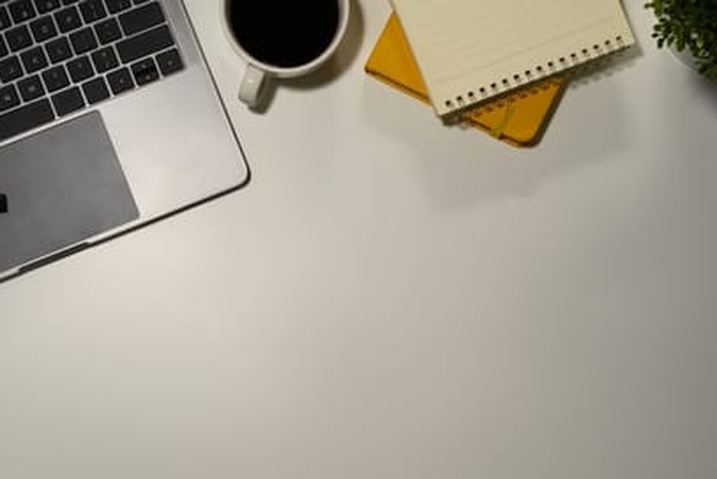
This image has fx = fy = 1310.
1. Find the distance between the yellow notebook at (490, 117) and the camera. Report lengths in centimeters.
92.1 cm
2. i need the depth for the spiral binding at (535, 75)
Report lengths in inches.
35.4 in
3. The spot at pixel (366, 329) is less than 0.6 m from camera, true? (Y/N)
N
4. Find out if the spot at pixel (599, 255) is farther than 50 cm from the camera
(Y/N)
Y
